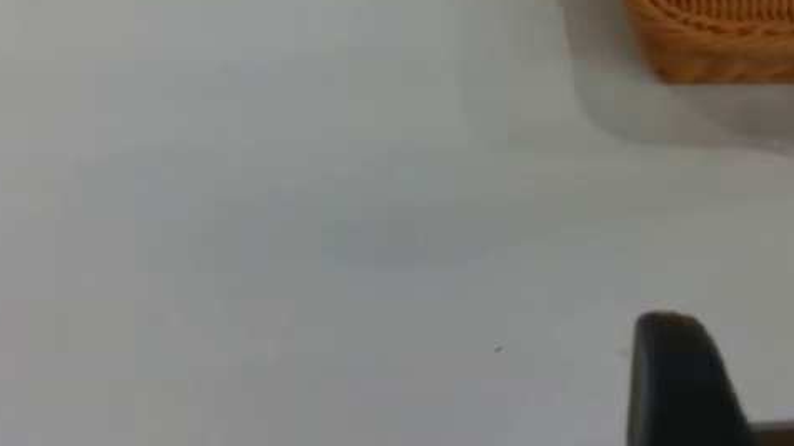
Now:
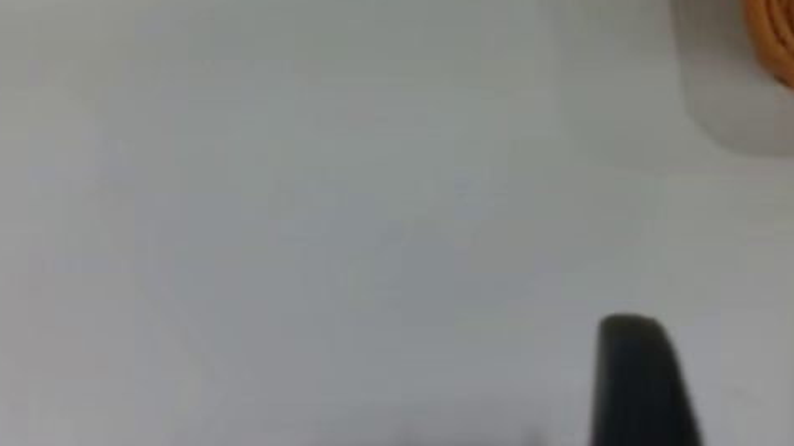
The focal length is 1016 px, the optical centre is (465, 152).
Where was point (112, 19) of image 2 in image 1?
[31, 14]
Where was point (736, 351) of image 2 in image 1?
[627, 317]
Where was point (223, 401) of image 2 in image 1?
[117, 366]
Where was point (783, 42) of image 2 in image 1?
[655, 6]
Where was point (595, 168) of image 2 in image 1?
[492, 153]
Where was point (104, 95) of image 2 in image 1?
[17, 81]
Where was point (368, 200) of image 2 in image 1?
[274, 178]
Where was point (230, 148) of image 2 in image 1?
[139, 131]
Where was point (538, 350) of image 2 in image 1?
[437, 316]
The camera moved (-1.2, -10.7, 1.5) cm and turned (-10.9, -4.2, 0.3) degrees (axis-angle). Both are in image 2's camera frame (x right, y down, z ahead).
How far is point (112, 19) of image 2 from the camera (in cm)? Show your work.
Match in image 1: (31, 14)
Lens distortion: small
With the camera's turn undone = (31, 14) rotated by (10.9, 4.2, -0.3) degrees = (98, -181)
Disparity in y = -181 − 19 = -200 px
Pixels from centre = -181 − 152 = -333 px
Depth = (focal length × move down − pixels from centre × move ahead) ÷ disparity = (1016 × (-10.7) − (-333) × 1.5) ÷ (-200) = (-10871.2 − (-499.5)) ÷ (-200) = -10371.7 ÷ (-200) = 51.9 cm
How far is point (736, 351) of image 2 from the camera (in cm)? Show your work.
Match in image 1: (627, 317)
Lens distortion: small
With the camera's turn undone = (627, 317) rotated by (10.9, 4.2, -0.3) degrees = (702, 122)
Disparity in y = 122 − 351 = -229 px
Pixels from centre = 122 − 152 = -30 px
Depth = (focal length × move down − pixels from centre × move ahead) ÷ disparity = (1016 × (-10.7) − (-30) × 1.5) ÷ (-229) = (-10871.2 − (-45)) ÷ (-229) = -10826.2 ÷ (-229) = 47.3 cm
